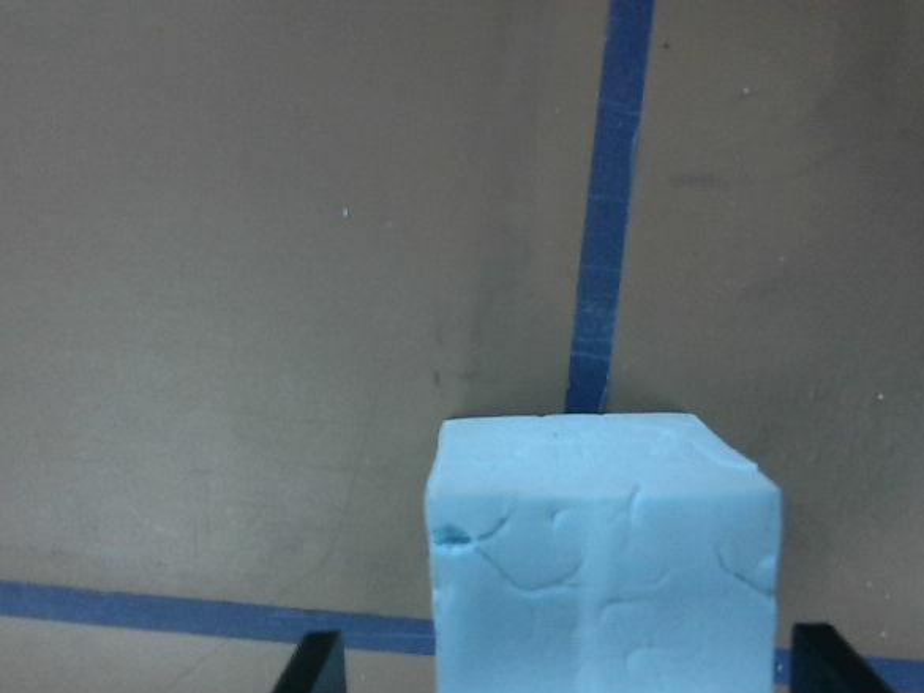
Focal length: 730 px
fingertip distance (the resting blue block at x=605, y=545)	48 millimetres
